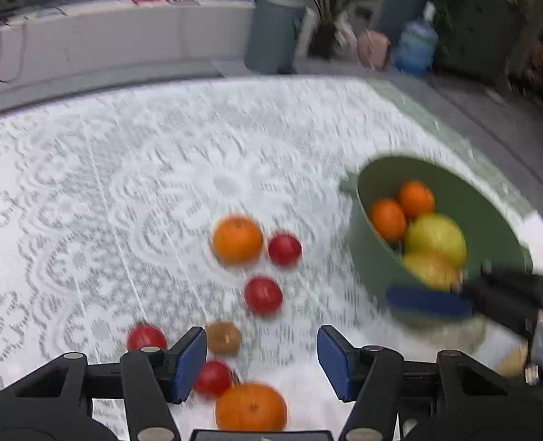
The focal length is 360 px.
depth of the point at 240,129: 48.8 cm.
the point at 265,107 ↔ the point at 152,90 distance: 18.7 cm.
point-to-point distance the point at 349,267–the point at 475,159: 46.2 cm.
